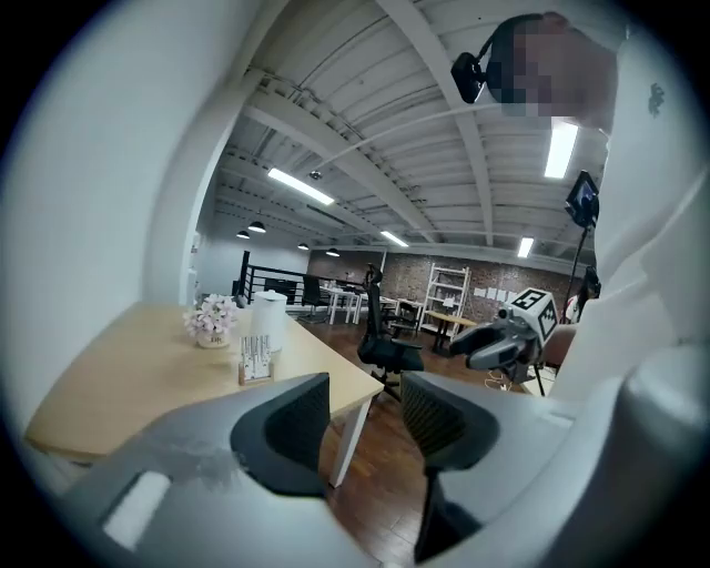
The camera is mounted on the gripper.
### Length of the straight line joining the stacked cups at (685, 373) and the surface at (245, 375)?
I can't tell, because I don't see any stacked cups.

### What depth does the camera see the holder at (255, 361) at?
About 0.40 metres from the camera.

